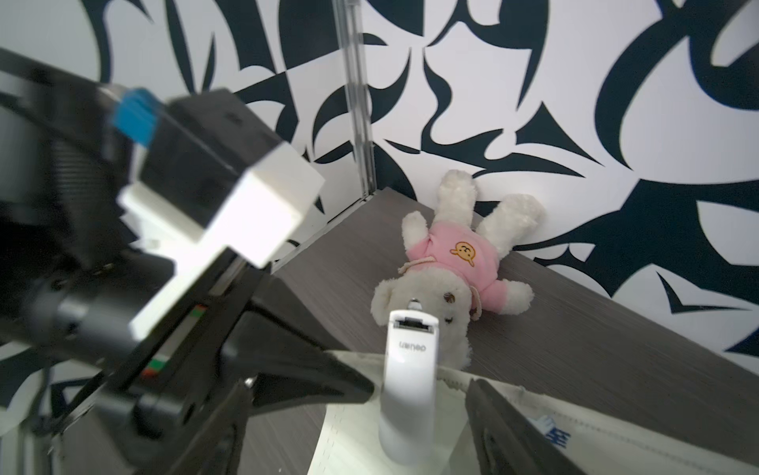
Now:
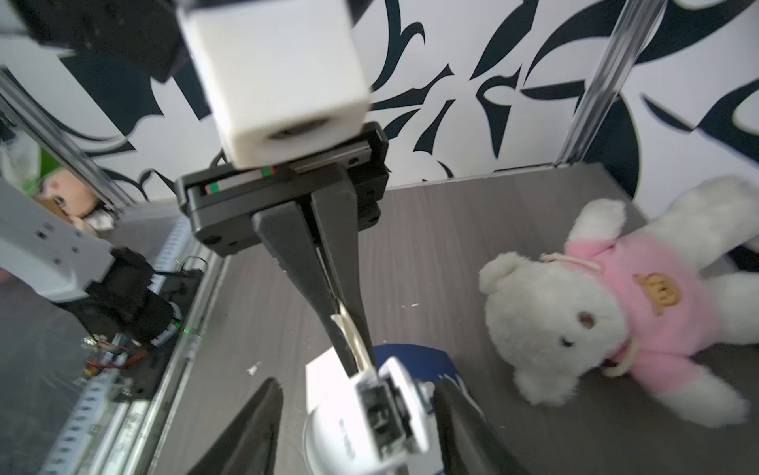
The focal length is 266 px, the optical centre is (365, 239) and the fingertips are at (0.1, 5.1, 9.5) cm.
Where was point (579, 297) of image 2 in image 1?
[437, 285]
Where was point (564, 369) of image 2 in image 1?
[458, 338]
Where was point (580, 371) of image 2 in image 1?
[465, 331]
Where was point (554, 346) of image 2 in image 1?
[445, 328]
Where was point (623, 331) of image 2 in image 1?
[468, 288]
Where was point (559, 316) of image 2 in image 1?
[435, 306]
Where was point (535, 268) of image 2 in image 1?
[402, 283]
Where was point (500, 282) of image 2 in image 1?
[389, 308]
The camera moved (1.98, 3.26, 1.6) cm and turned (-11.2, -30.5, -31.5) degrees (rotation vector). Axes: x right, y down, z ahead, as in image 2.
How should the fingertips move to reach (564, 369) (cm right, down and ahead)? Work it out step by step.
In image 1: (458, 338)
Lens distortion: small, but non-square pixels can throw off triangulation
Depth ≈ 25.1 cm
Right of the camera ≈ 18.9 cm
Down from the camera ≈ 11.5 cm
From the fingertips = (right, down, depth) − fingertips = (18.9, 11.5, 25.1) − (0.1, 5.1, 9.5) = (18.8, 6.4, 15.6) cm
If I closed now, would that point be between the fingertips? no
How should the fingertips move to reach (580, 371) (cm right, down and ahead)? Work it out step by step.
In image 1: (465, 331)
Lens distortion: small, but non-square pixels can throw off triangulation
Depth ≈ 24.8 cm
Right of the camera ≈ 20.2 cm
Down from the camera ≈ 11.5 cm
From the fingertips = (right, down, depth) − fingertips = (20.2, 11.5, 24.8) − (0.1, 5.1, 9.5) = (20.1, 6.4, 15.3) cm
If I closed now, would that point be between the fingertips? no
